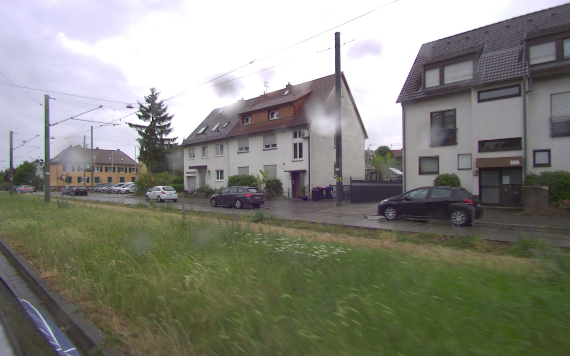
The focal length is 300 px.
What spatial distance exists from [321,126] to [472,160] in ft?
40.2

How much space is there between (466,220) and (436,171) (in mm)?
8982

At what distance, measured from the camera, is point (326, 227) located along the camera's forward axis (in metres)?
9.59

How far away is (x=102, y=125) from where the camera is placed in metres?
21.2

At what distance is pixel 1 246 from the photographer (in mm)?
6768

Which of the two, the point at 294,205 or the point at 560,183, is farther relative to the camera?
the point at 294,205

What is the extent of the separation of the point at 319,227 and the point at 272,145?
63.1ft

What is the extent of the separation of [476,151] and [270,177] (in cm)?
1682

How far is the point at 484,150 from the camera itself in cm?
1663

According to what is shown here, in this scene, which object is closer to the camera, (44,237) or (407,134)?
(44,237)

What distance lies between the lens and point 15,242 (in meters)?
7.15

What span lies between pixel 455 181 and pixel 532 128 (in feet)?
14.8

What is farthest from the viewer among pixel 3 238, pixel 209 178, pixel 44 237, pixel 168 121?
pixel 168 121

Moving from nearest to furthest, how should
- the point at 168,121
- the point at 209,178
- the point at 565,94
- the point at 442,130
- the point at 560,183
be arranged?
the point at 560,183, the point at 565,94, the point at 442,130, the point at 209,178, the point at 168,121

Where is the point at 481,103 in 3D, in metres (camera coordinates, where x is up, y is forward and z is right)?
(4.00, 16.68, 11.30)

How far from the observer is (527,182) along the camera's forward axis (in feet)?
48.2

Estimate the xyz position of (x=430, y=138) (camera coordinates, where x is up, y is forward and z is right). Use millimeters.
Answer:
(2354, 18884, 9587)

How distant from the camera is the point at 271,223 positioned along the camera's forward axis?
11040 millimetres

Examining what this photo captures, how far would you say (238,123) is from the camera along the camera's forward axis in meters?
33.8

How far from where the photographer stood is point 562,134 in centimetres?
1490

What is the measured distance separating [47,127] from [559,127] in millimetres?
29175

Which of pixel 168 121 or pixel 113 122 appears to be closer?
pixel 113 122

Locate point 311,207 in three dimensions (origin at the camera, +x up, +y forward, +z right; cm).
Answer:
(-204, 2037, 215)
